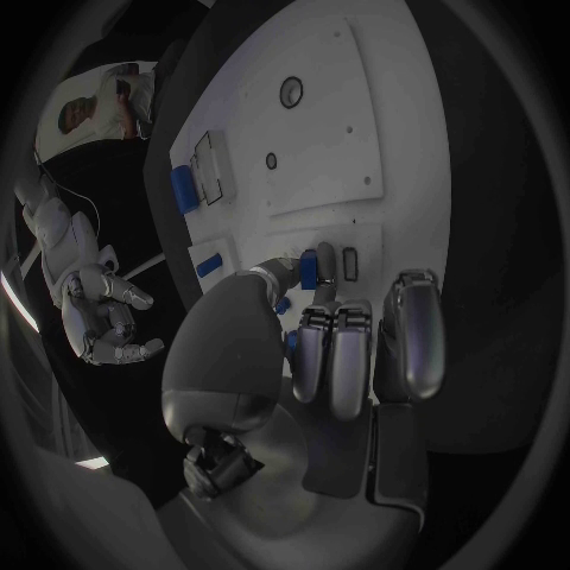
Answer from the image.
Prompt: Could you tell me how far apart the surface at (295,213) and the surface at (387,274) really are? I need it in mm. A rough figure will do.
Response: Around 93 millimeters.

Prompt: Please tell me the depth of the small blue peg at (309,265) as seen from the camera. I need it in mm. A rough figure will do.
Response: About 126 millimeters from the camera.

